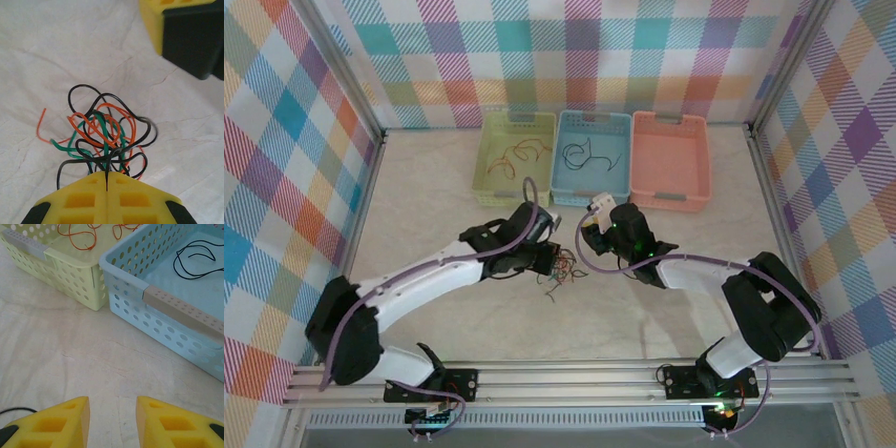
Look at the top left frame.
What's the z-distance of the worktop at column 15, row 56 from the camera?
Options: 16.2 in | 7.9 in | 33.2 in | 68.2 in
7.9 in

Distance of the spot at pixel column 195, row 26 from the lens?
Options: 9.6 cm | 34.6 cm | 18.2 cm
9.6 cm

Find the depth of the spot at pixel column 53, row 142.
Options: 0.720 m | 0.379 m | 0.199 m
0.199 m

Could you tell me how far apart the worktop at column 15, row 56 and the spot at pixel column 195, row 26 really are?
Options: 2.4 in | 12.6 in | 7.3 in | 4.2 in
7.3 in

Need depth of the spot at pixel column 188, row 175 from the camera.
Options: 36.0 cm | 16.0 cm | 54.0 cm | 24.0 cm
24.0 cm

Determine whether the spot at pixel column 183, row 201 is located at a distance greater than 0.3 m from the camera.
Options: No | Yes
No

